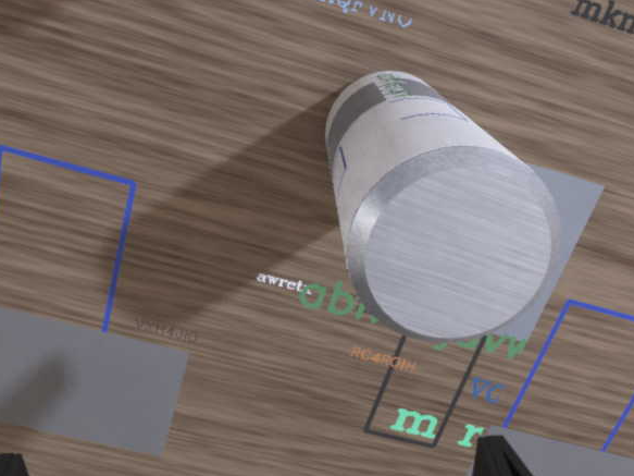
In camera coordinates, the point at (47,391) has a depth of 32 cm.
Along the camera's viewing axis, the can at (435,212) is 15 cm out.
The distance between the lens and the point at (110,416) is 33 cm.
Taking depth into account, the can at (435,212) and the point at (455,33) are 14 cm apart.
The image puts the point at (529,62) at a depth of 26 cm.
